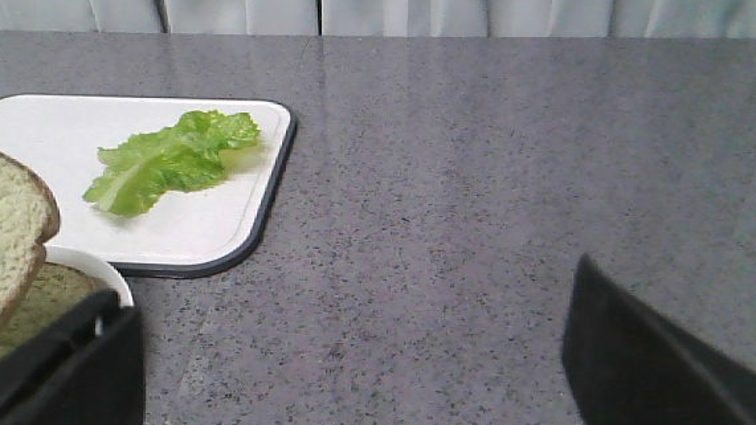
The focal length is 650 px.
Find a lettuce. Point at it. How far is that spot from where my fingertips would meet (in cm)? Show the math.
Where the fingertips would meet: pixel (353, 331), depth ≈ 11.7 cm
Lettuce: pixel (176, 158), depth ≈ 52.5 cm
Ahead = object depth − fingertip depth = 52.5 − 11.7 = 40.8 cm
Right of the fingertips ≈ -13.2 cm
Down from the fingertips ≈ -2.8 cm
Total distance = √(ahead² + right² + down²) = √(40.8² + (-13.2)² + (-2.8)²) = 43.0 cm
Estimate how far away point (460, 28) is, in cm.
77.5
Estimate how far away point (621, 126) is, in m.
0.590
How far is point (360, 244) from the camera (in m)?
0.463
